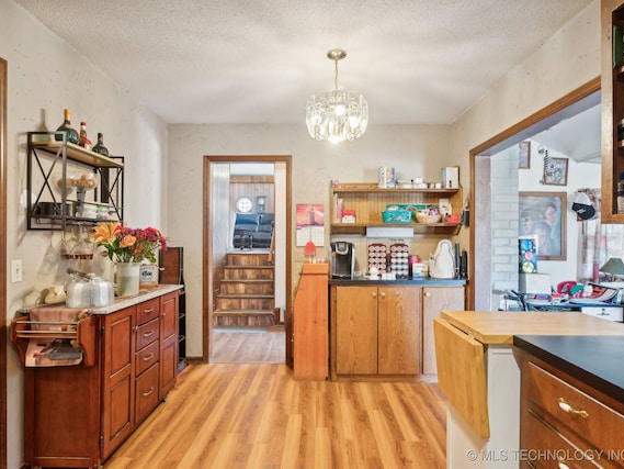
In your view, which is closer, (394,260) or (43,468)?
(43,468)

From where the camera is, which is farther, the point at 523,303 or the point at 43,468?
the point at 523,303

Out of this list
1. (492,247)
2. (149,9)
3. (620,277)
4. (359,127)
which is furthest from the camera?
(620,277)

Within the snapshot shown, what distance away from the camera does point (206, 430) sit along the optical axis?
8.23 feet

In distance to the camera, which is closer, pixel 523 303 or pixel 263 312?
pixel 523 303

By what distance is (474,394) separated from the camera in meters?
1.44

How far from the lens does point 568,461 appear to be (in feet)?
3.65

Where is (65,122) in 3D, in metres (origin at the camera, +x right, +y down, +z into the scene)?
(-1.43, -0.65, 2.14)

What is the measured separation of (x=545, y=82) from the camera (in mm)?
2257

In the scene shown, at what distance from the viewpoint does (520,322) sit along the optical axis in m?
1.66

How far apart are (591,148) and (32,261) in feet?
19.5

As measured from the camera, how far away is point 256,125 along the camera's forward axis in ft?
12.8

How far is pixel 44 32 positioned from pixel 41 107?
45 cm

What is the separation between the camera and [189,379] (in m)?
3.43

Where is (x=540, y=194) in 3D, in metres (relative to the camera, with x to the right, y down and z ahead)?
(3.12, -0.54, 4.97)

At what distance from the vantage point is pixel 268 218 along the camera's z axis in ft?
28.4

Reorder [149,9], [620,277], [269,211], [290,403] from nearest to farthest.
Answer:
[149,9]
[290,403]
[620,277]
[269,211]

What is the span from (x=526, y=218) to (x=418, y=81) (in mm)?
3112

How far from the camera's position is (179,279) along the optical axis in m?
3.55

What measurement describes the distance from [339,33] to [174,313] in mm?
2442

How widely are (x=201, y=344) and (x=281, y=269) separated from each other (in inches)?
80.0

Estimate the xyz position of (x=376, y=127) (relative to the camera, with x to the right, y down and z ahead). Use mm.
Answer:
(691, -1135, 3901)

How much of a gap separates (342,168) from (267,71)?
143cm
